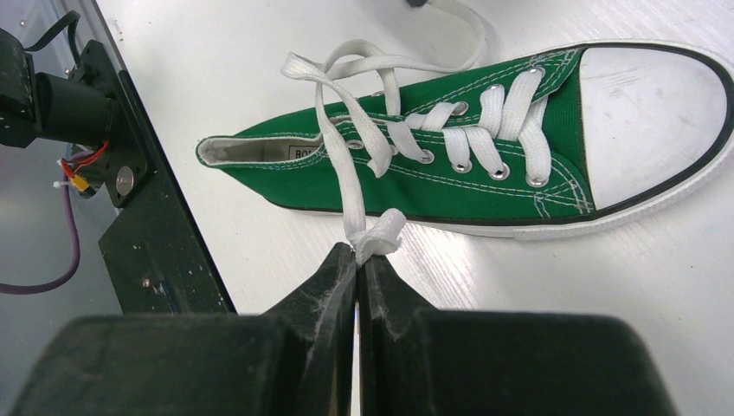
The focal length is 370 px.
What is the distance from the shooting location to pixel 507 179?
0.563ft

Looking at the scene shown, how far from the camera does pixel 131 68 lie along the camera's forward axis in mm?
400

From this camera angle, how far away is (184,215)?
1.125 feet

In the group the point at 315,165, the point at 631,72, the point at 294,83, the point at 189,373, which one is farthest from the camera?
the point at 294,83

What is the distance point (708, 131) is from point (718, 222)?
0.052 meters

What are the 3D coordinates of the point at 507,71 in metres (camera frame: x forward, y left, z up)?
(0.176, -0.068, 0.064)

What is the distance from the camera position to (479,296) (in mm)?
214

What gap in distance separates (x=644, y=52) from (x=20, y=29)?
75.0 centimetres

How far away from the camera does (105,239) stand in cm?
40.4

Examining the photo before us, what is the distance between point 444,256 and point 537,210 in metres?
0.068

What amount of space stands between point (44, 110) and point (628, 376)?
45.3cm

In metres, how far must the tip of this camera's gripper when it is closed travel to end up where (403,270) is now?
0.095

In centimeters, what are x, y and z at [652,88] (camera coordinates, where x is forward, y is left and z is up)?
(14.7, -11.5, 4.7)

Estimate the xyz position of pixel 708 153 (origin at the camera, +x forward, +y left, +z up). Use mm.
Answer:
(145, -135, 21)

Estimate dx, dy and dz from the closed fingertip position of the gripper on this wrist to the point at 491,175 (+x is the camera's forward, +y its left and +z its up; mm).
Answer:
(23, -61, 33)

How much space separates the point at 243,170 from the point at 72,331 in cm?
19.9

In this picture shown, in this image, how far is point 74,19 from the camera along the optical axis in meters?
0.438

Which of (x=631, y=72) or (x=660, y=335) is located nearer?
(x=631, y=72)

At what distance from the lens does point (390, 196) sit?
20.3 cm

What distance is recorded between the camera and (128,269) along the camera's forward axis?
37.8 centimetres

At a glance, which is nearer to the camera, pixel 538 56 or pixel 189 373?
pixel 189 373

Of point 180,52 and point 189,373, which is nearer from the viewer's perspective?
point 189,373

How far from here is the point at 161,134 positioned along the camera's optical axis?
0.368 metres

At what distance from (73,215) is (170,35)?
9.83 inches

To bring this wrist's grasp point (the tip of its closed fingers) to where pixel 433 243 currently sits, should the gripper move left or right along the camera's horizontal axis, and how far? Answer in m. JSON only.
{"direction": "right", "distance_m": 0.045}

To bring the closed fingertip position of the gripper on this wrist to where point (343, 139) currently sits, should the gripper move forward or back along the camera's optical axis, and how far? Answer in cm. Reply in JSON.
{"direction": "forward", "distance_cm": 2.9}

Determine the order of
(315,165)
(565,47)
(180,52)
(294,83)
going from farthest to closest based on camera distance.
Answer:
(180,52)
(294,83)
(315,165)
(565,47)
